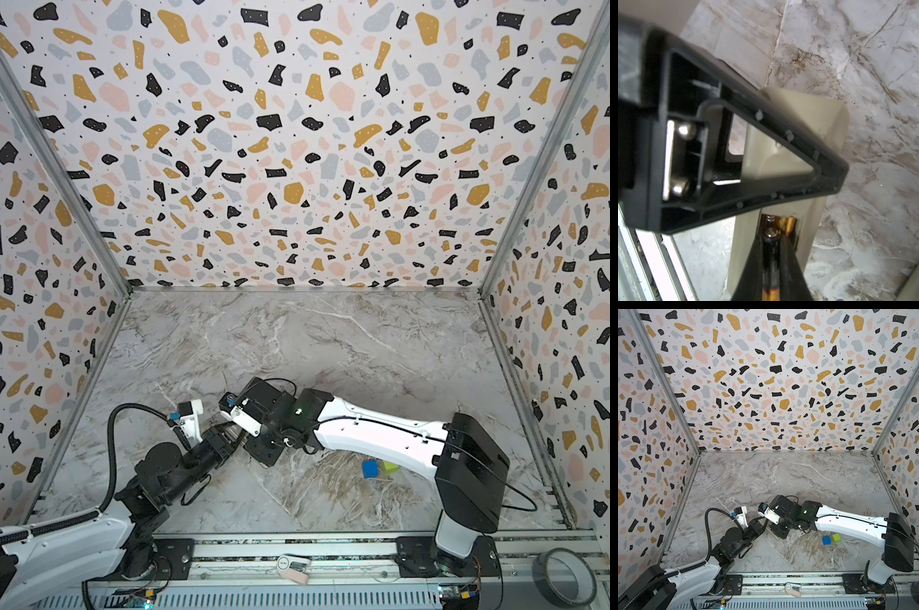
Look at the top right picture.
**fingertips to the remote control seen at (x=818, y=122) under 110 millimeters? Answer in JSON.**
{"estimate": true}

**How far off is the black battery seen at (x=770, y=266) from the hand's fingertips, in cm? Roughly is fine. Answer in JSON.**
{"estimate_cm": 1}

